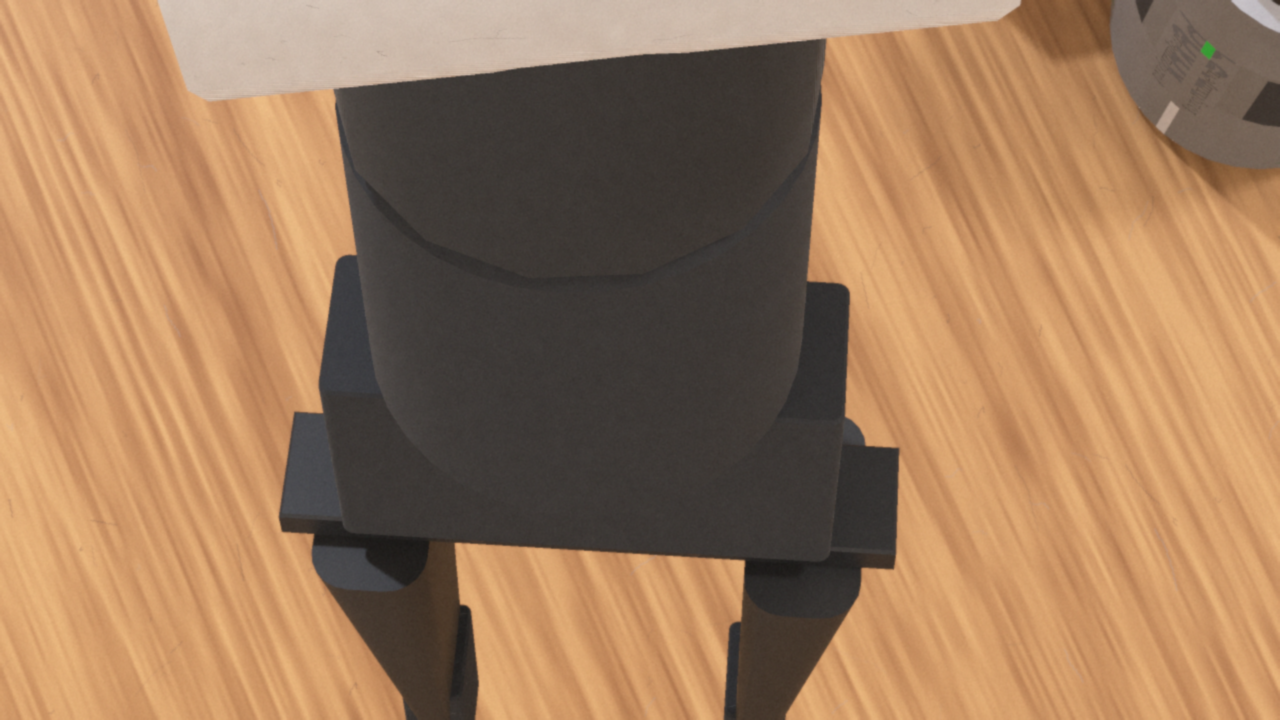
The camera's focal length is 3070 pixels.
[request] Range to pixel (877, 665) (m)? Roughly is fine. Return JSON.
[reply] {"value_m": 0.75}
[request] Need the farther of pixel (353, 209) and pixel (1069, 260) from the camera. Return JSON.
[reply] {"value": "pixel (1069, 260)"}
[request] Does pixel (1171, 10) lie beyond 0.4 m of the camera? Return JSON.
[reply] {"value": true}
